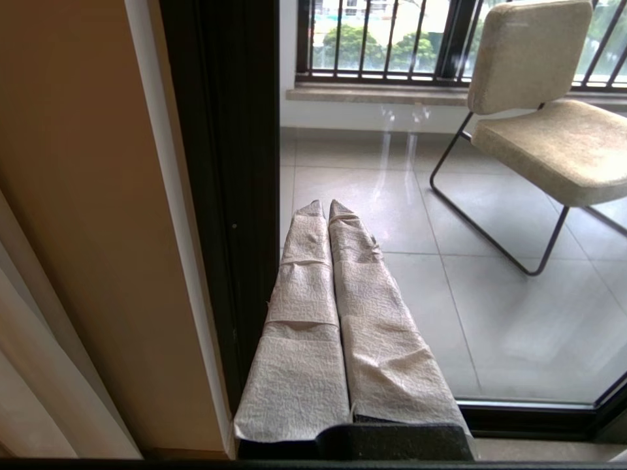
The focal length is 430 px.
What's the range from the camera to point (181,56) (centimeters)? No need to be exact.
47 centimetres.
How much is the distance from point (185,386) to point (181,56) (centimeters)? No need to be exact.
58 centimetres.
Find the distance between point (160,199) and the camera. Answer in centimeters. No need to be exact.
49 centimetres.
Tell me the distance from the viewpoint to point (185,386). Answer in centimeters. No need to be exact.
78 centimetres.
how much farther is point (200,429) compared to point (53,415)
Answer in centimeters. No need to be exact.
34 centimetres.
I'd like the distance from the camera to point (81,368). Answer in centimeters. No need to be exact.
63 centimetres.
